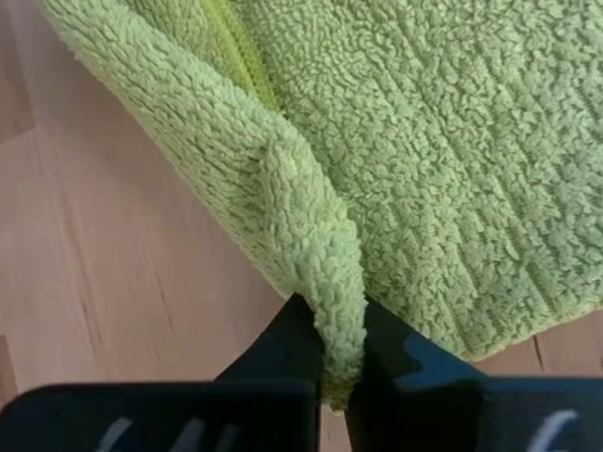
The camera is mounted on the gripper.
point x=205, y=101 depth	106 mm
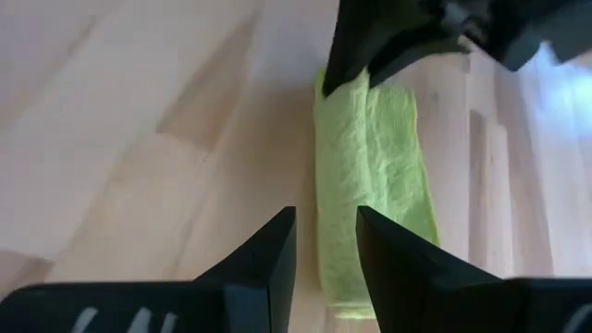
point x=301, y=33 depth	242 mm
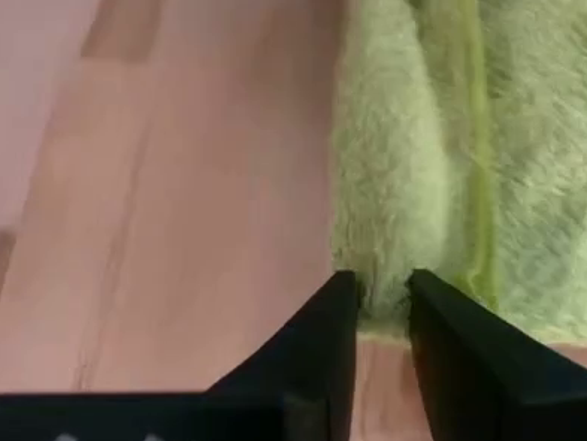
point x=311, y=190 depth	165 mm
